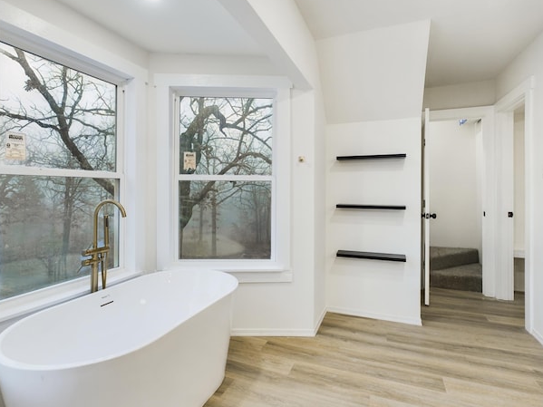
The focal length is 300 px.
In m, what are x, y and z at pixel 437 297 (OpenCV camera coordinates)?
(1.88, 1.07, 3.44)

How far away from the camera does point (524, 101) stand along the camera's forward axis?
9.12 ft

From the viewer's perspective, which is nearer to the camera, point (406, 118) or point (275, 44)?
point (275, 44)

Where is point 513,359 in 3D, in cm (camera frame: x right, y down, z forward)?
(170, 110, 215)

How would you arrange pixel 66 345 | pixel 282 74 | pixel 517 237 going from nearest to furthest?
1. pixel 66 345
2. pixel 282 74
3. pixel 517 237

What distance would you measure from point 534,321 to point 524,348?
0.34 metres

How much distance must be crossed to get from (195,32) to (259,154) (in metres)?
1.02

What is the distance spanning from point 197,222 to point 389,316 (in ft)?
6.47

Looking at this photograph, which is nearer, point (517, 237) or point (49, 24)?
point (49, 24)

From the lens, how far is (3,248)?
160cm

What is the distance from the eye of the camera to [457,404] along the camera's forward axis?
66.2 inches

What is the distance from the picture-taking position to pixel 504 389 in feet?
5.94

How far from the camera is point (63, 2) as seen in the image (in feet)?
5.79

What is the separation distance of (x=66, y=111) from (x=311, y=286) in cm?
219

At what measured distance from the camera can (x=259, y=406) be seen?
1654 mm

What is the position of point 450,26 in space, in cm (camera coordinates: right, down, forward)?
(133, -131, 226)

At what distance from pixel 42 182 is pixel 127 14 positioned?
119cm

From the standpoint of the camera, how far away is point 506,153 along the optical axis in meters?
3.21

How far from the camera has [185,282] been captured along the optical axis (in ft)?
7.27

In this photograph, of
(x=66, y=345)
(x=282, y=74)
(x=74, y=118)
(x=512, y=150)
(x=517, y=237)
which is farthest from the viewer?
(x=517, y=237)

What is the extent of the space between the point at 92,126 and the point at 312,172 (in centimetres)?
168

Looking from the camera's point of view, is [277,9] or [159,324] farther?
[159,324]

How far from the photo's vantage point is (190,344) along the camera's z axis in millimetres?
1467
